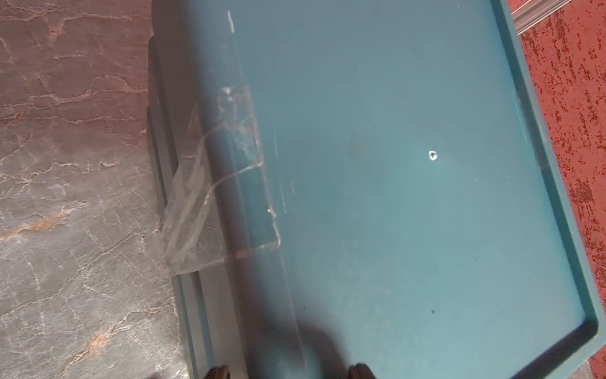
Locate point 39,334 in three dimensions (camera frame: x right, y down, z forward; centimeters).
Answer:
(-20.4, 10.5, 22.4)

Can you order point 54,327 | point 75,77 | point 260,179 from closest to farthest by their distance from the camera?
point 260,179, point 54,327, point 75,77

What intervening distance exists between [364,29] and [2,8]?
327 mm

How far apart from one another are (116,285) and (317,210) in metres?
0.236

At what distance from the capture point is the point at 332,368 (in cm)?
9.1

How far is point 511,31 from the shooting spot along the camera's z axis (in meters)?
0.179

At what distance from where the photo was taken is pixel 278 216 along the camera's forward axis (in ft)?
0.306

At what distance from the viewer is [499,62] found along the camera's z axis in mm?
175

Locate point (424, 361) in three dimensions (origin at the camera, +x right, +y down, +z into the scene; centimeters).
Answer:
(4.2, 5.7, 10.9)

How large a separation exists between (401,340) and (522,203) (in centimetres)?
10.1

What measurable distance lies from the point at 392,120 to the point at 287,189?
57mm

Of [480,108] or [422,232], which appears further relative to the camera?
[480,108]

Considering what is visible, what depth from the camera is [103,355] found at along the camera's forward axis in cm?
24.0

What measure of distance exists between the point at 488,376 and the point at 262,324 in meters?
0.103

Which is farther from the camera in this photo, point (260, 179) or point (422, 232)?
point (422, 232)

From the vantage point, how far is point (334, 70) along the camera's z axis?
0.119 meters

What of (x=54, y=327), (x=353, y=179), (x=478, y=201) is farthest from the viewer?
(x=54, y=327)

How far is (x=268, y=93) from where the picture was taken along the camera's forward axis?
0.337 ft

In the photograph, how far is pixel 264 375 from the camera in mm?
73

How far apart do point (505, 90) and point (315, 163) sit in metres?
0.129

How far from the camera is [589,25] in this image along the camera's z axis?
1.917 ft

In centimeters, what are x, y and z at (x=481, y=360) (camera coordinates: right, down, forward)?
(7.0, 6.3, 12.3)

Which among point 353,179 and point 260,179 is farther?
point 353,179
